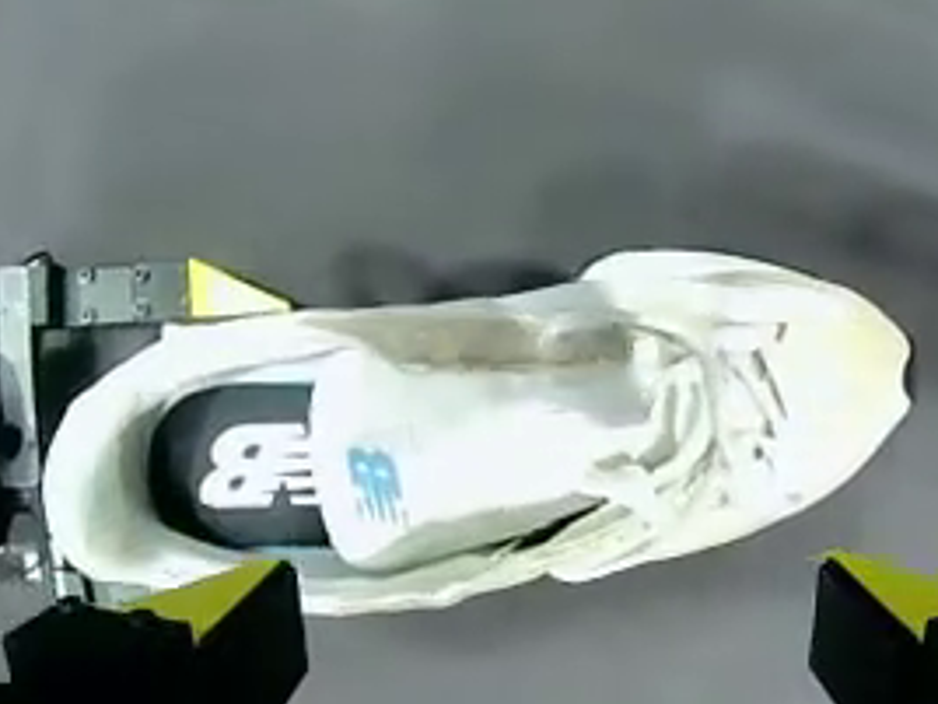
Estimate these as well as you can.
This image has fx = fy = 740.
farther item, the dark insole vs the pale tongue: the dark insole
the shoe z-depth: 20.3 centimetres
object width the shoe: 8.0 centimetres
distance the dark insole located at (222, 460) to the shoe located at (544, 415): 11.4 centimetres
object length the pale tongue: 8.3 centimetres
